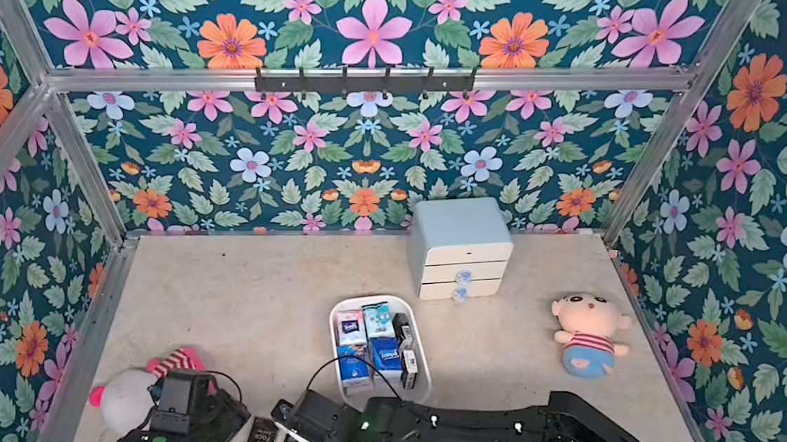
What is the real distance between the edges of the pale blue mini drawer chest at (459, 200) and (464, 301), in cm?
21.0
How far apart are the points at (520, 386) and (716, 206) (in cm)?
47.9
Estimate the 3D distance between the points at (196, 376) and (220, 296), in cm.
45.7
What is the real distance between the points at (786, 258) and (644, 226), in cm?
36.3
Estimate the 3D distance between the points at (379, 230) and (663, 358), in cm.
66.9
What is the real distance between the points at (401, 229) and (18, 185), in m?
0.80
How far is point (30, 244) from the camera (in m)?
0.95
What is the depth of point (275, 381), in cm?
98.5
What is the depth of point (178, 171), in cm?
113.3
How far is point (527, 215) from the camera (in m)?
1.23
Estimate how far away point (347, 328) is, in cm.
98.5
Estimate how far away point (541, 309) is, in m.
1.10
